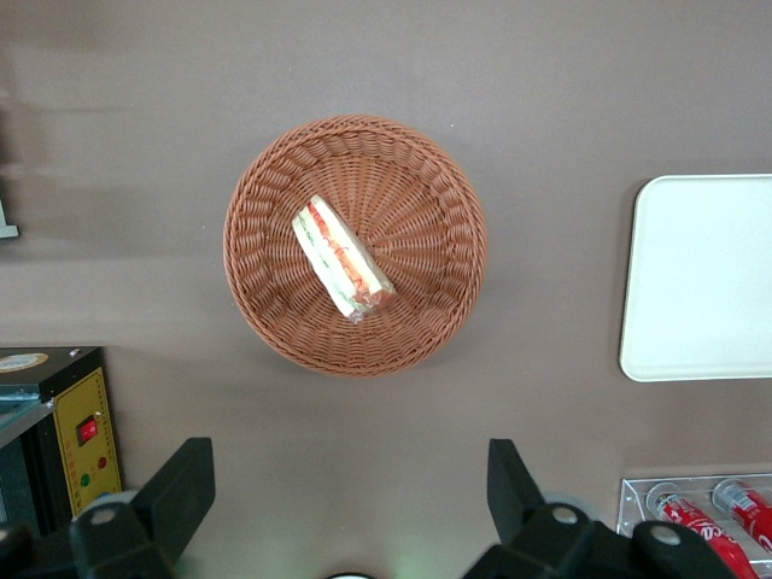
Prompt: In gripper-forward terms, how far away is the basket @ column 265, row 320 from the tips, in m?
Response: 0.383 meters

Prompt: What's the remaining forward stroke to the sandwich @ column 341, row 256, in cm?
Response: 32.9 centimeters

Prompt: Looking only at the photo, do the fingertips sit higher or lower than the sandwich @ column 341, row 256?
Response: lower

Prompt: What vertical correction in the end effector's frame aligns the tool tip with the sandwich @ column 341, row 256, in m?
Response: up: 0.039 meters

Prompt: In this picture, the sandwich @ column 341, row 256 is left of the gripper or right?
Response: left

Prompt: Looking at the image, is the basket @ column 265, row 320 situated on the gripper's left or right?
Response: left

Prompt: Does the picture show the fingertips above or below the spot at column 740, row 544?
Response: above

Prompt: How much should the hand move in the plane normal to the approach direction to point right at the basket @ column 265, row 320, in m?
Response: left: 0.130 meters, then down: 0.040 meters

